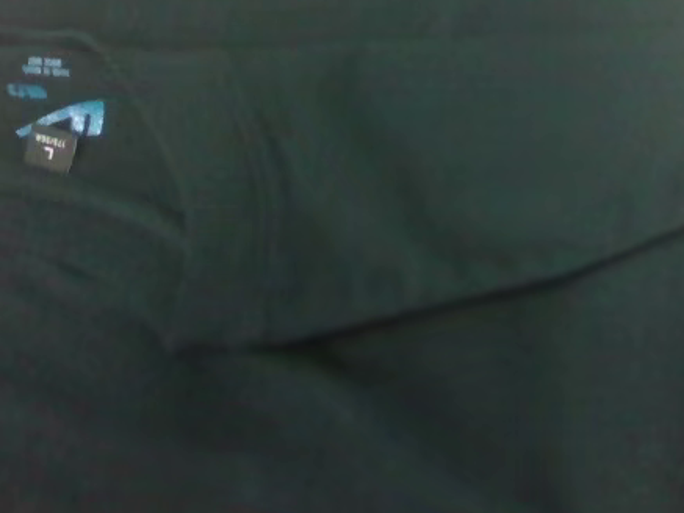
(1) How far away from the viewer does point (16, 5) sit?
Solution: 365 millimeters
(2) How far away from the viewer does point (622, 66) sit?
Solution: 269 millimeters
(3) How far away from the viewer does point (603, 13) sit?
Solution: 276 millimeters
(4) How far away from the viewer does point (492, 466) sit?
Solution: 244 millimeters
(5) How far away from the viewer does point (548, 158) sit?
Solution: 267 millimeters
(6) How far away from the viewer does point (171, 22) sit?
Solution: 338 millimeters
